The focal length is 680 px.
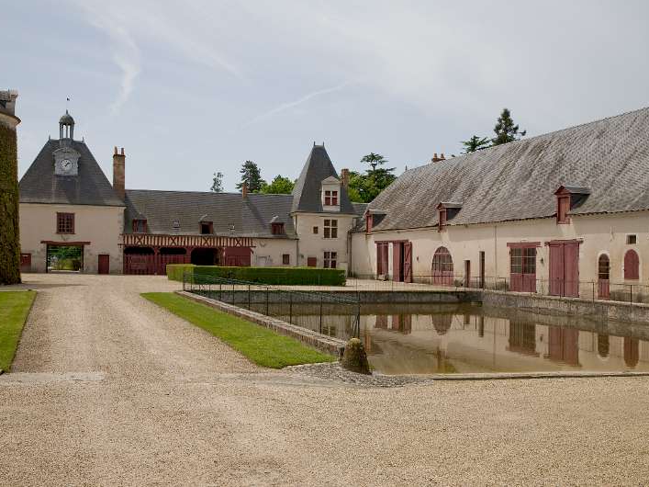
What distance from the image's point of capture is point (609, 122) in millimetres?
27915

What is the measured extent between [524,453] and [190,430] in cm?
304

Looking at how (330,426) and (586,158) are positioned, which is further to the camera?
(586,158)

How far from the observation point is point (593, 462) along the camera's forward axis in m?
5.76

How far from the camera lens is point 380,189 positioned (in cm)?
5966

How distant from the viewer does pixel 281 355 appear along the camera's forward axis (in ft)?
34.4

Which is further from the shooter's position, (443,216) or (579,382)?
(443,216)

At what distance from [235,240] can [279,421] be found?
3468cm

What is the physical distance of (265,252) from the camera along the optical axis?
136ft

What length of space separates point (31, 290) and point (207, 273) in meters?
9.00

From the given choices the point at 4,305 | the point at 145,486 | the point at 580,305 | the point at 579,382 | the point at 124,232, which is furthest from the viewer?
the point at 124,232

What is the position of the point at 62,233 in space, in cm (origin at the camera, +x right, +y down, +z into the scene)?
(-1471, -54, 3800)

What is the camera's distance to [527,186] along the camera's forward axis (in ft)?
95.4

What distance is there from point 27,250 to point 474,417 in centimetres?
3507

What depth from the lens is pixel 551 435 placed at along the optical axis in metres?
6.58

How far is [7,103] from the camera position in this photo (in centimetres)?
3038

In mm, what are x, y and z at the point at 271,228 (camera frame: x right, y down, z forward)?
(-3280, -932, 41773)

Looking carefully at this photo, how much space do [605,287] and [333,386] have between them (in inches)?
683

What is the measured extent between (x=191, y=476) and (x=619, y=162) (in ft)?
77.4

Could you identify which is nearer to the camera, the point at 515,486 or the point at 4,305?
the point at 515,486

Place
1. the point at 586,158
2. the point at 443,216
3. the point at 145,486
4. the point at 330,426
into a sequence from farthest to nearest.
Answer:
the point at 443,216 > the point at 586,158 > the point at 330,426 > the point at 145,486

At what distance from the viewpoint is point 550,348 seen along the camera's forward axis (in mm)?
15318

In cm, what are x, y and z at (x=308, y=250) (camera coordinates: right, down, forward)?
(-96, 42, 4143)
